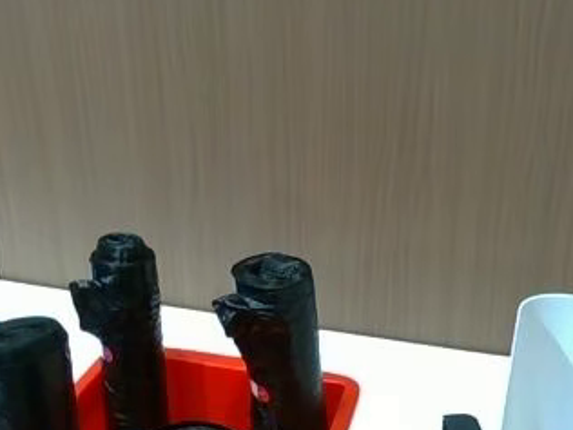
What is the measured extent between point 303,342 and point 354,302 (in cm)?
25.5

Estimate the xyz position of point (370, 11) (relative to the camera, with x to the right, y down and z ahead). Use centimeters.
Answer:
(6.5, -15.6, 55.1)

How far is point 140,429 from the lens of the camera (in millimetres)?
460

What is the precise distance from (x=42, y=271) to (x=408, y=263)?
0.38m

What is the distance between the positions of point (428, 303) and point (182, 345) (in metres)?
0.22

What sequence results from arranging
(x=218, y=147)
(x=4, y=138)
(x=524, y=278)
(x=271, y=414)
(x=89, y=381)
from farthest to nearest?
(x=4, y=138)
(x=218, y=147)
(x=524, y=278)
(x=89, y=381)
(x=271, y=414)

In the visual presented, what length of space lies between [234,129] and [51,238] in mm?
239

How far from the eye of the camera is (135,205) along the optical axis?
678 mm

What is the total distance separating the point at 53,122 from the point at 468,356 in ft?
1.43

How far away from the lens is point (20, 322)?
335mm

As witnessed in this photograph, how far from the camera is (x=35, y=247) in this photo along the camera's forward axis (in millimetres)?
733

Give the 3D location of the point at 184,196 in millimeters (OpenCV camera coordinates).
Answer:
(-95, -17, 659)

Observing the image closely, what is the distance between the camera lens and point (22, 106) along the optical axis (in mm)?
678

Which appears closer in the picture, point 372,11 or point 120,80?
point 372,11

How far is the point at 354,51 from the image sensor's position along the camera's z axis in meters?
0.57

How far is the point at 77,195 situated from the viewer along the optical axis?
0.69 metres

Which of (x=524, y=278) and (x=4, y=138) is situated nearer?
(x=524, y=278)

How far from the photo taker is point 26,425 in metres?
0.32

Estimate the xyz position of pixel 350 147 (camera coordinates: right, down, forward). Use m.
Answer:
(0.053, -0.055, 0.594)

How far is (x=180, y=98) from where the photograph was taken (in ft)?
2.05

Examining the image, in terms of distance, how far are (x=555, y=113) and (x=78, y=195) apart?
0.44 metres

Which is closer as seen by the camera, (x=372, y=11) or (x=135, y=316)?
(x=135, y=316)

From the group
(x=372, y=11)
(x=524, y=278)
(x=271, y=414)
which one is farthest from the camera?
(x=524, y=278)
